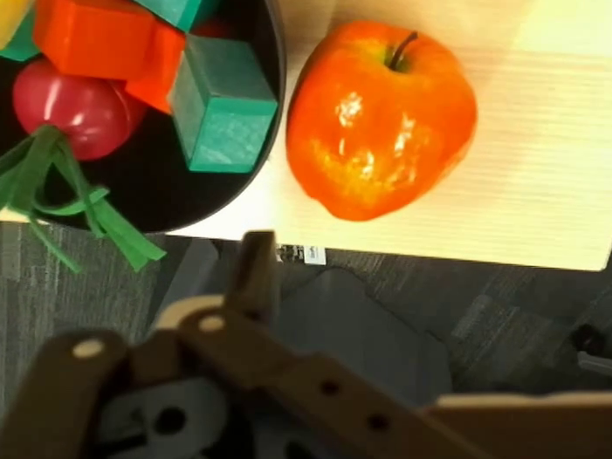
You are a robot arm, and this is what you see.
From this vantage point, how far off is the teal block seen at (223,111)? 26.5 cm.
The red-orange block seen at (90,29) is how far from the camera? 27.7 cm.
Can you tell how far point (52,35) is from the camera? 28.0 cm.
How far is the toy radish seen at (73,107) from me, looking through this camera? 30.1 cm.
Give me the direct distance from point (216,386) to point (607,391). 178.3 cm.
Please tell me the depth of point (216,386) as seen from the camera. 10.9 cm.
